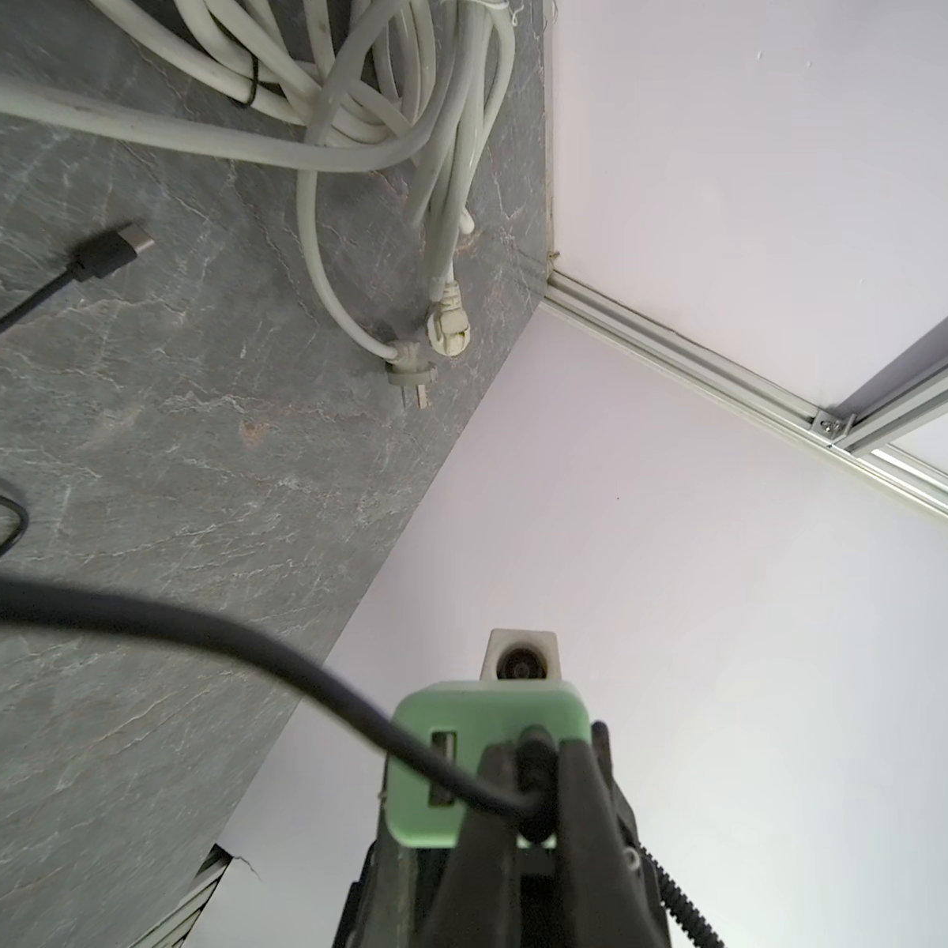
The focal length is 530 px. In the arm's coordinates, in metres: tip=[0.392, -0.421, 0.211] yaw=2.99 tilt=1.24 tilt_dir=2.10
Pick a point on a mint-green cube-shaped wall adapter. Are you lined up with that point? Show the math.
Mint-green cube-shaped wall adapter: at (479, 716)
Spot straight below the gripper: (456, 726)
Error right in the image ≈ 0.003 m
Error up in the image ≈ -0.002 m
Image right, in the arm's axes = (cos(yaw), sin(yaw)) = (cos(2.99), sin(2.99)) = (-0.989, 0.151)
Image up, in the arm's axes = (-sin(yaw), cos(yaw)) = (-0.151, -0.989)
Move = error right × image right + error up × image up = 0.003 × (-0.989, 0.151) + (-0.002) × (-0.151, -0.989) = (-0.003, 0.002) m
Target = tip + move = (0.392, -0.421) + (-0.003, 0.002) = (0.389, -0.419) m
Distance to move = √((-0.003)² + 0.002²) = 0.004 m
Lined up (within 0.02 m)? 0.004 < 0.02, so yes
